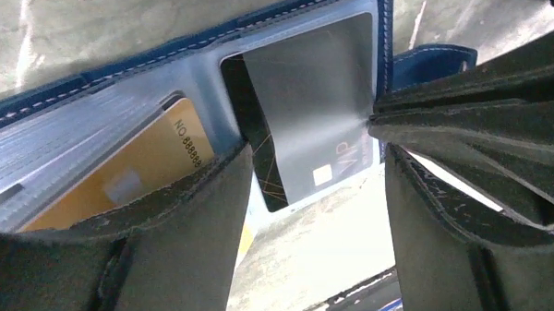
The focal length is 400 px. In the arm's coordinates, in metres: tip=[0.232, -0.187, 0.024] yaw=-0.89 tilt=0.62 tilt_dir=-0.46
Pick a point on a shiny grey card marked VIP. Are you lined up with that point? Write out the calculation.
Shiny grey card marked VIP: at (313, 97)
Going straight down, the gripper lands at: (301, 131)
Offset right in the picture ≈ 0.006 m
Offset up in the picture ≈ 0.015 m
Picture right, in the arm's axes = (cos(yaw), sin(yaw)) = (cos(-0.89), sin(-0.89)) = (0.629, -0.777)
Picture up, in the arm's axes = (-sin(yaw), cos(yaw)) = (0.777, 0.629)
Move = offset right · picture right + offset up · picture up = 0.006 · (0.629, -0.777) + 0.015 · (0.777, 0.629) = (0.015, 0.005) m
Goal = tip + move = (0.232, -0.187) + (0.015, 0.005) = (0.247, -0.182) m
Distance to move = √(0.015² + 0.005²) = 0.016 m
Lined up (within 0.02 m)? 0.016 < 0.02, so yes
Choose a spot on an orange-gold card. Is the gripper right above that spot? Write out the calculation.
Orange-gold card: at (141, 166)
Going straight down, the gripper lands at: (301, 131)
Offset right in the picture ≈ -0.056 m
Offset up in the picture ≈ 0.023 m (measured parallel to the ground, though from here the point appears below the landing spot)
Picture right, in the arm's axes = (cos(yaw), sin(yaw)) = (cos(-0.89), sin(-0.89)) = (0.629, -0.777)
Picture up, in the arm's axes = (-sin(yaw), cos(yaw)) = (0.777, 0.629)
Move = offset right · picture right + offset up · picture up = -0.056 · (0.629, -0.777) + 0.023 · (0.777, 0.629) = (-0.017, 0.058) m
Goal = tip + move = (0.232, -0.187) + (-0.017, 0.058) = (0.215, -0.129) m
Distance to move = √((-0.017)² + 0.058²) = 0.060 m
Lined up (within 0.02 m)? 0.060 ≥ 0.02, so no
